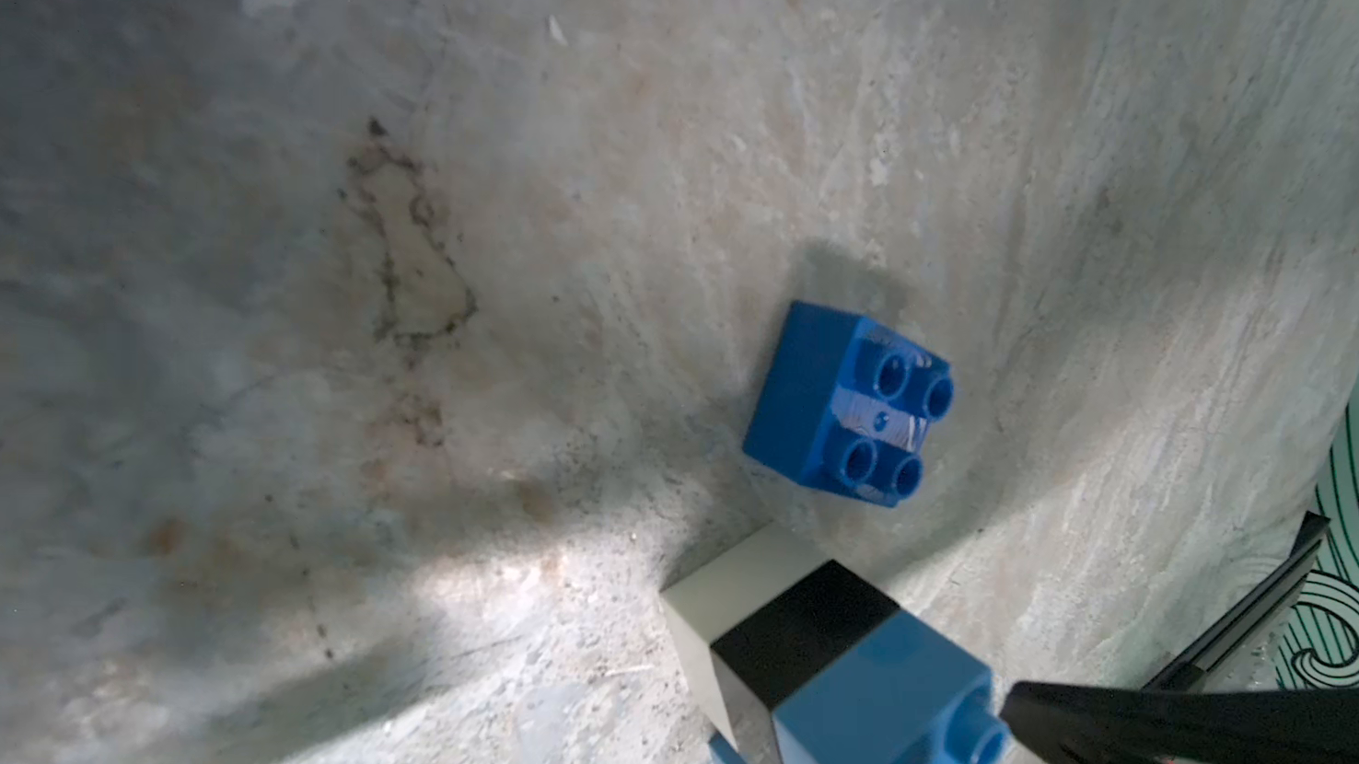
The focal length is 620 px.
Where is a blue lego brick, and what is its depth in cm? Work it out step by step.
Position in the image: (857, 391)
Endpoints: (766, 377), (927, 433)
Span in the image = √((927 − 766)² + (433 − 377)²) = 170 px
Real span ≈ 3.4 cm
Distance from the camera = focal length × real span / span in the image = 620 × 3.4 / 170 = 12.4 cm
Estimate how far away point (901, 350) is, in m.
0.113
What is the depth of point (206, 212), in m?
0.072
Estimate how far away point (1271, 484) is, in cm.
33.4
